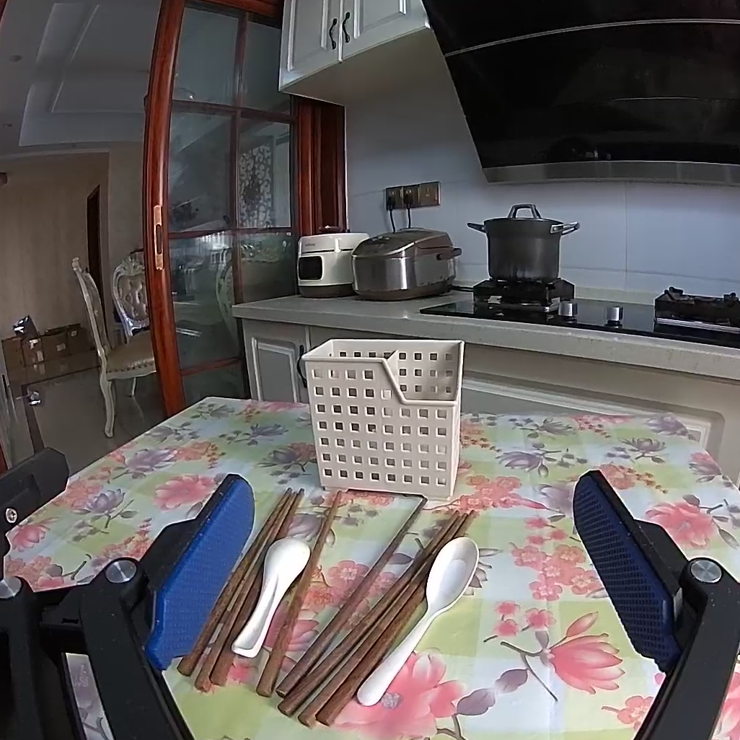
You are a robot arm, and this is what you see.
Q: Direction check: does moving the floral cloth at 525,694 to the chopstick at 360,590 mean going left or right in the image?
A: left
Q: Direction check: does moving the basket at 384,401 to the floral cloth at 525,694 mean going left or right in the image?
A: right
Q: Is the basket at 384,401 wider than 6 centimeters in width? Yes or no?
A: yes
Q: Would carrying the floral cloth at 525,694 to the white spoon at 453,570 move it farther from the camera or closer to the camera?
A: farther
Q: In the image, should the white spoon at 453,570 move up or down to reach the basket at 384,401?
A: up
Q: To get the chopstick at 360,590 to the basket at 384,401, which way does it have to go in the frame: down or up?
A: up
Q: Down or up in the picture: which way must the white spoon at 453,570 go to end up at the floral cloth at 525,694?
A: down
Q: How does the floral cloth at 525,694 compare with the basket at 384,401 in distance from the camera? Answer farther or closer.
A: closer
